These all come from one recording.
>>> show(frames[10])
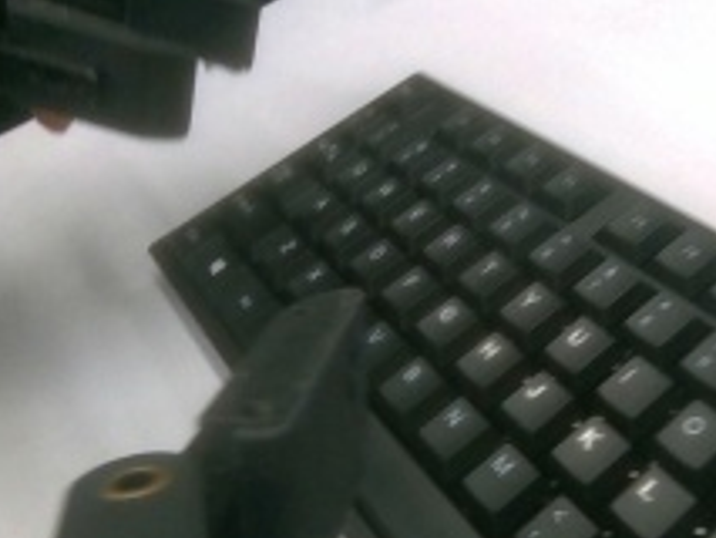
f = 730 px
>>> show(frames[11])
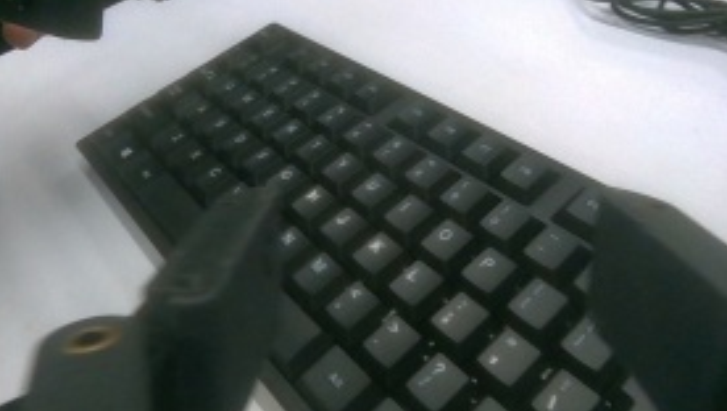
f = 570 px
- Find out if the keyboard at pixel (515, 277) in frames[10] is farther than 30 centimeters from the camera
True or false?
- false
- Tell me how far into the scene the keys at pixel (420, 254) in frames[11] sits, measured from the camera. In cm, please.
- around 19.4 centimeters
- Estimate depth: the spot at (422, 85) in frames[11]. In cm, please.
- around 29.2 centimeters
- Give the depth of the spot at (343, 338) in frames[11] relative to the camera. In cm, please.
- around 18.0 centimeters
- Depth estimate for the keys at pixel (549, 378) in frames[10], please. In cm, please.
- around 17.4 centimeters
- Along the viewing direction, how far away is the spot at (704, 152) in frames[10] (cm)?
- around 24.2 centimeters
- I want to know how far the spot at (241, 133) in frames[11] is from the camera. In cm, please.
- around 25.8 centimeters
